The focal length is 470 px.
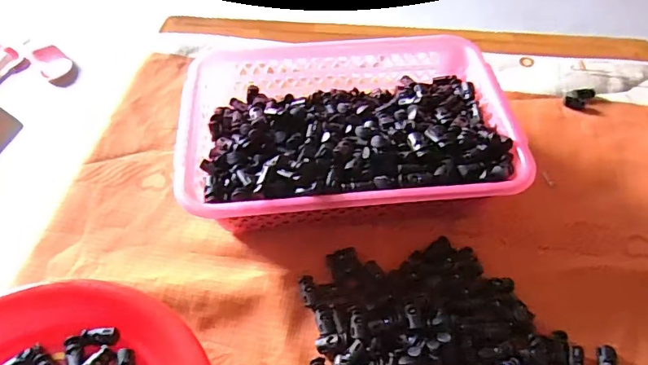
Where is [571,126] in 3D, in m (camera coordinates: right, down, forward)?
(0.282, -0.063, 0.534)

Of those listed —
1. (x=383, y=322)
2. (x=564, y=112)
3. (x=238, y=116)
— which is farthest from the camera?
(x=564, y=112)

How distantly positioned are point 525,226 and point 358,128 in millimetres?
186

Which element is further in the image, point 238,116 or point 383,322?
point 238,116

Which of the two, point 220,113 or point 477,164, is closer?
point 477,164

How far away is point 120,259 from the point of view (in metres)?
0.431

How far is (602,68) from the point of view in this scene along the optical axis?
575 mm

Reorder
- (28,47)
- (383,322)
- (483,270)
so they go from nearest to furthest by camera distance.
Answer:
(383,322) < (483,270) < (28,47)

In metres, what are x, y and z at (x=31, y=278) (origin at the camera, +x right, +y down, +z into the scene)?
(-0.261, 0.085, 0.419)

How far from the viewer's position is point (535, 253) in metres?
0.434

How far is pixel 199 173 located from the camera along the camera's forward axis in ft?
1.337

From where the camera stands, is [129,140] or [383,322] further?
[129,140]

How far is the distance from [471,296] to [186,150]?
10.82 inches

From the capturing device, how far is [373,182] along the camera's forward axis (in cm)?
39.3

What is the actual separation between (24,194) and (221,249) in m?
0.887

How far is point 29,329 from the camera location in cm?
36.1

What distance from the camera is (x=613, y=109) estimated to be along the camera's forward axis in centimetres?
54.7

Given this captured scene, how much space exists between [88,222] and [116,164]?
0.074 meters

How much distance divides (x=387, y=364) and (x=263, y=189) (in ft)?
0.541

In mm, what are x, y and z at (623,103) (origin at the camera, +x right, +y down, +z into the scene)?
(349, -92, 548)

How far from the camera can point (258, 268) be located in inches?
16.67

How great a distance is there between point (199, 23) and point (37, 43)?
112.2 cm

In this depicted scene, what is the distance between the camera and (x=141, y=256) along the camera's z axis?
434 millimetres
